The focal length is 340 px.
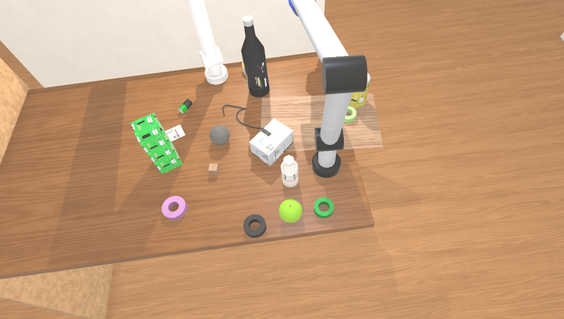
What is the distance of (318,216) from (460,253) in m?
1.128

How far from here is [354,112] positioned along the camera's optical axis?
45.15 inches

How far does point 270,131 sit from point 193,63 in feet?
1.967

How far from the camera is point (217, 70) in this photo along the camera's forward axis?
49.09 inches

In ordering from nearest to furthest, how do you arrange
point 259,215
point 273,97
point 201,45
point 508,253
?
point 259,215 < point 201,45 < point 273,97 < point 508,253

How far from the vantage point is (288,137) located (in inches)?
41.92

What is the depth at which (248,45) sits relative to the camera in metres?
1.057

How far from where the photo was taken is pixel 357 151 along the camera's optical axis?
2.065 m

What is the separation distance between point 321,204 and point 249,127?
0.372m

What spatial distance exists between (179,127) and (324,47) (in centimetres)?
69.3

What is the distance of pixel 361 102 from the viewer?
115.2 centimetres

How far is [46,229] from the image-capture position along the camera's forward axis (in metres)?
1.007

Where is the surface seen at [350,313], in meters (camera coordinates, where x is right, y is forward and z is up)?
(0.322, 1.592, -0.726)

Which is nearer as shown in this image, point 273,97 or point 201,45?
point 201,45

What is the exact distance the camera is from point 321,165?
3.362 ft

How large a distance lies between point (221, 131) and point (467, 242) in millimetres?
1416

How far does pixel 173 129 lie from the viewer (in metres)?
1.178

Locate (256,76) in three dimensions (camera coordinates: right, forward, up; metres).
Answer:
(-0.087, 1.148, 0.282)

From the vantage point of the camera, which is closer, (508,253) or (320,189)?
(320,189)

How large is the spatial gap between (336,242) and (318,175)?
849mm

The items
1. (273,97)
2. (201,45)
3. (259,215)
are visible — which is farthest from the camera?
(273,97)

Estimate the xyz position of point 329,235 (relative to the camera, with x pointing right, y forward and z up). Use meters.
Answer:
(0.253, 1.796, -0.405)
